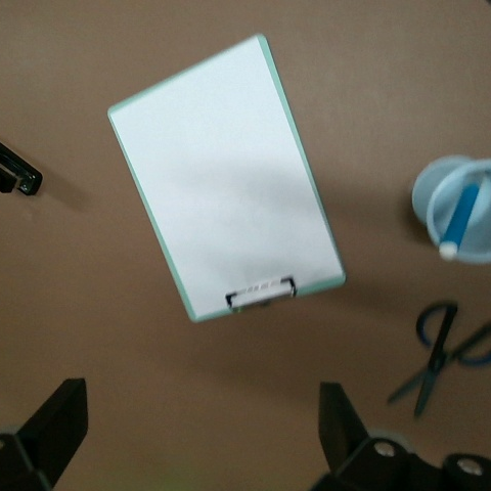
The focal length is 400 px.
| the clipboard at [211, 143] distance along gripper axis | 13.6 inches |
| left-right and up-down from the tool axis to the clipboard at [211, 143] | left: 0.5 inches / up: 5.9 inches |
